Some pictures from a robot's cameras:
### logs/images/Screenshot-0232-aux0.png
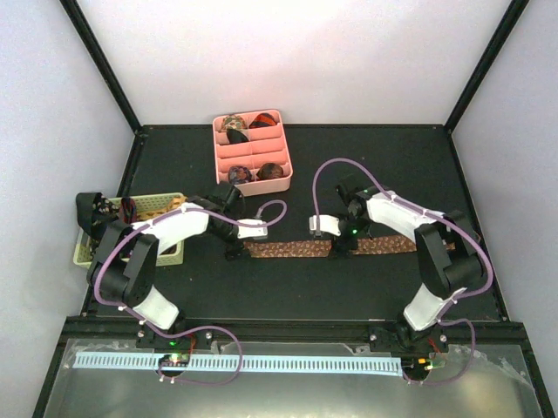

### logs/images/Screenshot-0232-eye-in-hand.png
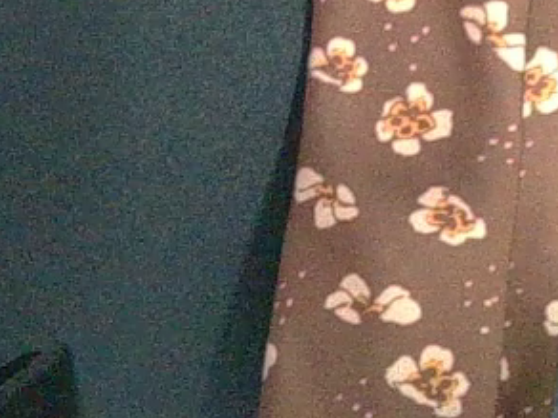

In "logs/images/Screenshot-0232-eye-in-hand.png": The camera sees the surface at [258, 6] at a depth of 120mm.
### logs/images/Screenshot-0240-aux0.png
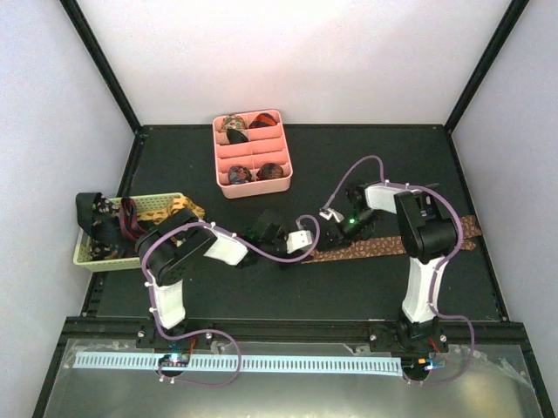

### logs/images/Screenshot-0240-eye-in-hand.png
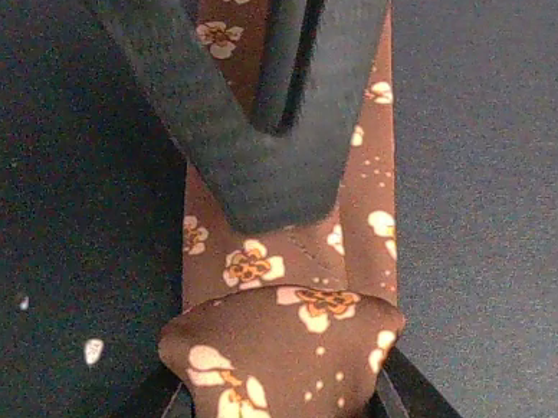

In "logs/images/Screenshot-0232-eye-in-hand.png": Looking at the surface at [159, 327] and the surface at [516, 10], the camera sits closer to the surface at [516, 10].
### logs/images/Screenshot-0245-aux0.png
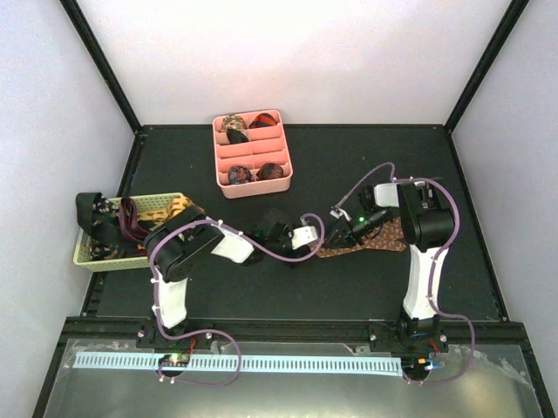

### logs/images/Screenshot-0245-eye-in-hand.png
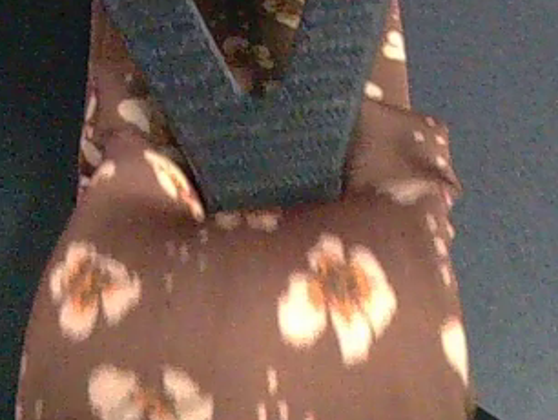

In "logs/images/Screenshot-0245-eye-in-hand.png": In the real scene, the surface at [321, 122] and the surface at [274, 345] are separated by 26mm, point to point.
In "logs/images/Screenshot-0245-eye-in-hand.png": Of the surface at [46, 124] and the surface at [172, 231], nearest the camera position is the surface at [172, 231].
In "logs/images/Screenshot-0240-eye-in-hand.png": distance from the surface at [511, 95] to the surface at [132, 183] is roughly 93mm
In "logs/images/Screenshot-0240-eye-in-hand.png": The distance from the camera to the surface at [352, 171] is 119mm.
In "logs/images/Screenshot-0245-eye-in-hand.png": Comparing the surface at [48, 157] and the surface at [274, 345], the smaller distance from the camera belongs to the surface at [274, 345].
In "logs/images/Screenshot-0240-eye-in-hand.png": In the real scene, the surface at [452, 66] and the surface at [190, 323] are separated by 95mm, point to point.
